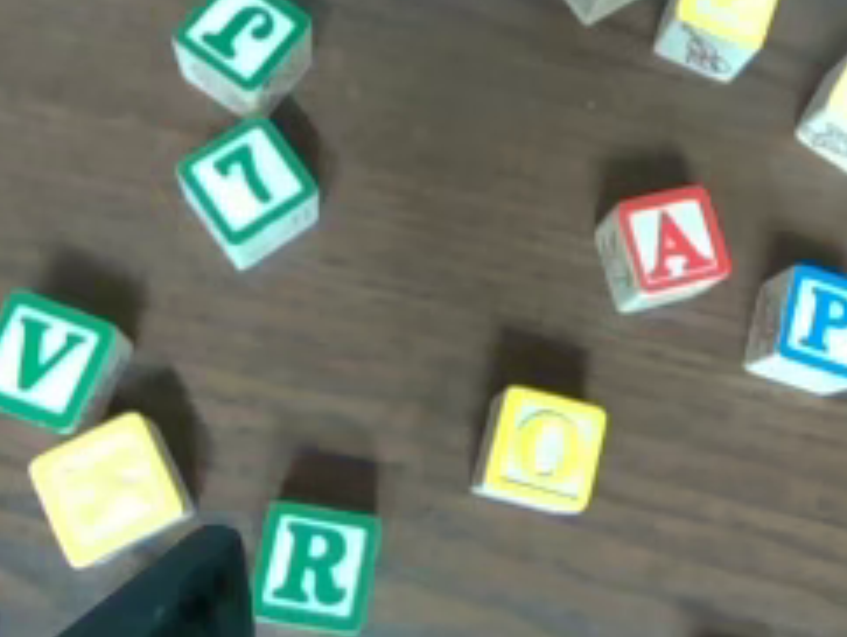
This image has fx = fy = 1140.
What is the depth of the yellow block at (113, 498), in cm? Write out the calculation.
True size ≈ 3.1 cm
Endpoints: (81, 434), (134, 540)
Size in pixels = √((134 - 81)² + (540 - 434)²) = 119 px
Depth = focal length × true size / size in pixels = 1140 × 3.1 / 119 = 29.7 cm
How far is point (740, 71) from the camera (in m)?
0.40
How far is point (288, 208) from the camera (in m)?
0.32
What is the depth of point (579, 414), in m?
0.32
